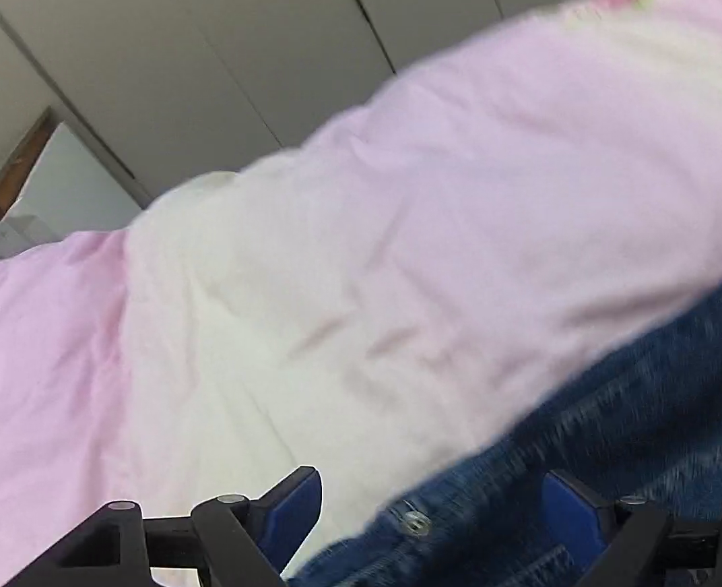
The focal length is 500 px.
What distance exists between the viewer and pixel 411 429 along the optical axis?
0.244 m

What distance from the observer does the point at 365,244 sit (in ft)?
1.083

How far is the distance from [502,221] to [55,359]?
0.378m

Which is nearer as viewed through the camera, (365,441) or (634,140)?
(365,441)

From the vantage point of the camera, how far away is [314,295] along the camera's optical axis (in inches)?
12.80

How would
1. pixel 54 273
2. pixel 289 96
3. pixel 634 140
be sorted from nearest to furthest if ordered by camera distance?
pixel 634 140 < pixel 54 273 < pixel 289 96

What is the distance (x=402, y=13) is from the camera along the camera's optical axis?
1377 mm

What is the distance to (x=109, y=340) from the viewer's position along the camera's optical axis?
0.402 m

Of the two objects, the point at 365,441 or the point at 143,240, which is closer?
the point at 365,441

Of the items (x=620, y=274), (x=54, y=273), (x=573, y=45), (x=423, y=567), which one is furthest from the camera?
(x=54, y=273)

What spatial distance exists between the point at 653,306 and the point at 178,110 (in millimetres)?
1465

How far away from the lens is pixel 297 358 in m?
0.303

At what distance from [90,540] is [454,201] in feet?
0.956

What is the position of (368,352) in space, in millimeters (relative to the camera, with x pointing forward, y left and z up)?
(283, -4, -33)

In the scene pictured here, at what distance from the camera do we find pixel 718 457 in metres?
0.155

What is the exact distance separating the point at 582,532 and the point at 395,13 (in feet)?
5.161

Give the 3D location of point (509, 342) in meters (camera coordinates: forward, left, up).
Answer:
(0.248, -0.076, -0.024)

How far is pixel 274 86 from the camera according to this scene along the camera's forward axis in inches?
56.04

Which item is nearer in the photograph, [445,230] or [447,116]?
[445,230]

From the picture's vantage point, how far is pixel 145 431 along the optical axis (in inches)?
12.70

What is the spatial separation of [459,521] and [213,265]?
29.4 centimetres

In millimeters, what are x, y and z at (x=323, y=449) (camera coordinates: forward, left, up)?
(260, 21, -83)

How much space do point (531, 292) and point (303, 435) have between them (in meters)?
0.149
